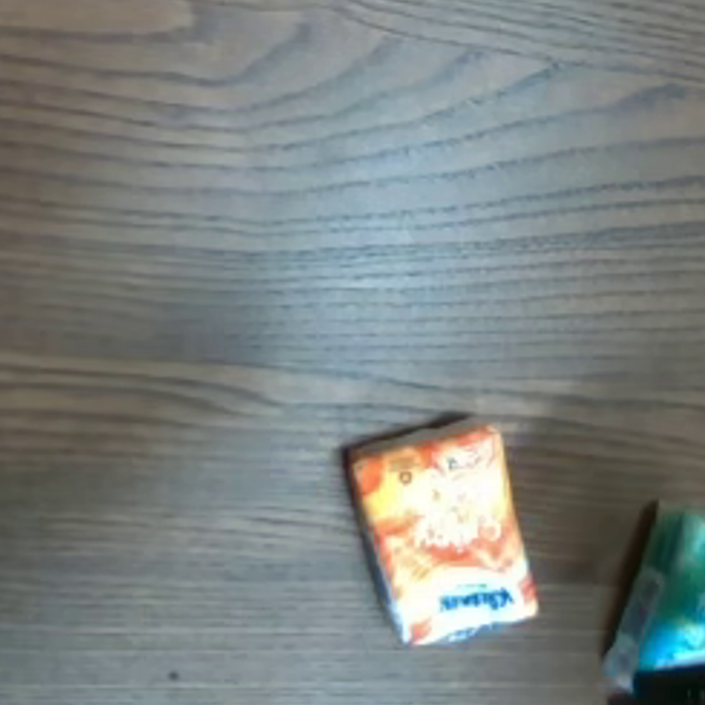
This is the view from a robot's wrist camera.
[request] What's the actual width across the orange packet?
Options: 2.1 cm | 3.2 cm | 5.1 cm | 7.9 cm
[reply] 5.1 cm
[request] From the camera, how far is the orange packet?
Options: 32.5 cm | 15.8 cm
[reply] 32.5 cm
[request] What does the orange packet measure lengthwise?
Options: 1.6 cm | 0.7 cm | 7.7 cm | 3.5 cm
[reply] 7.7 cm
